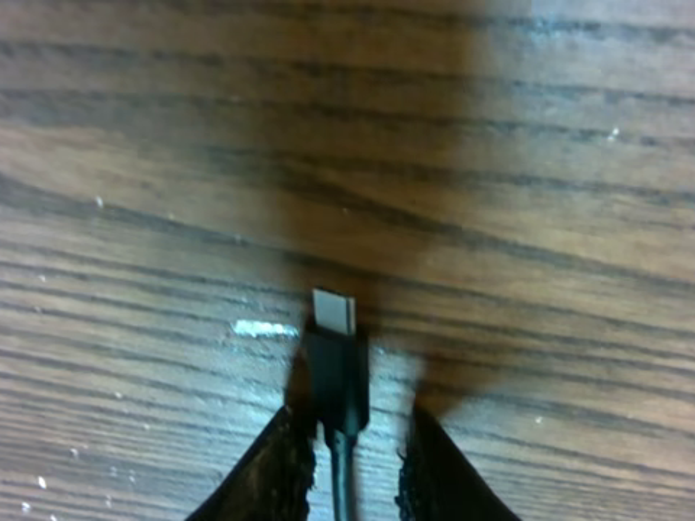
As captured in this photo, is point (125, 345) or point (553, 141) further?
point (125, 345)

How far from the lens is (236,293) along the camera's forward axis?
87 millimetres

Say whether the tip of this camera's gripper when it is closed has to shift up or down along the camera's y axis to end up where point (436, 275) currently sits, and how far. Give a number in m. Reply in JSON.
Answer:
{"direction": "up", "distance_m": 0.032}

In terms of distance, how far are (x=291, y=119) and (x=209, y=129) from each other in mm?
13

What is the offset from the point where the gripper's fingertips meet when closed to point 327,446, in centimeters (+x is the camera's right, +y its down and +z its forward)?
(-0.7, 0.4, 0.1)

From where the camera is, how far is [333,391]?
9.0 centimetres

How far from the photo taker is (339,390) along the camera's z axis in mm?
89

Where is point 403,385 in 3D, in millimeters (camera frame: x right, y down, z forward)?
(11, 25, 93)

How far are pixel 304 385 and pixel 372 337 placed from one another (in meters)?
0.018

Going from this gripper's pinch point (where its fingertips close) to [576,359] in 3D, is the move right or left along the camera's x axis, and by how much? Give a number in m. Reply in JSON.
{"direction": "right", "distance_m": 0.040}

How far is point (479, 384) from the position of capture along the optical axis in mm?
91

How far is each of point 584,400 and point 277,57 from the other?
84mm

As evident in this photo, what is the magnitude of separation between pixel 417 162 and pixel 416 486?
0.183 feet

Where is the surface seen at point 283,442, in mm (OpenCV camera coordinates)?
(-10, 29, 75)

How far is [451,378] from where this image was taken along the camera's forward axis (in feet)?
0.299

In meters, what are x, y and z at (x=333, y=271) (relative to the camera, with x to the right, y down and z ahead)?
(-0.002, 0.002, 0.084)

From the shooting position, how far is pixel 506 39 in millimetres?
67

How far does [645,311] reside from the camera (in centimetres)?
8.2

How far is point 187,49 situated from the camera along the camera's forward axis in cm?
7.1

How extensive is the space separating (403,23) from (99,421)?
0.326 feet

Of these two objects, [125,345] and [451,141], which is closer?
[451,141]

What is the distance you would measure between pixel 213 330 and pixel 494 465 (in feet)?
0.215

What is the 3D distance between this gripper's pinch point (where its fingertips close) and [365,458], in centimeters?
0.9

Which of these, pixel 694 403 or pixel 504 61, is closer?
pixel 504 61

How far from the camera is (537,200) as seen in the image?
0.076 m
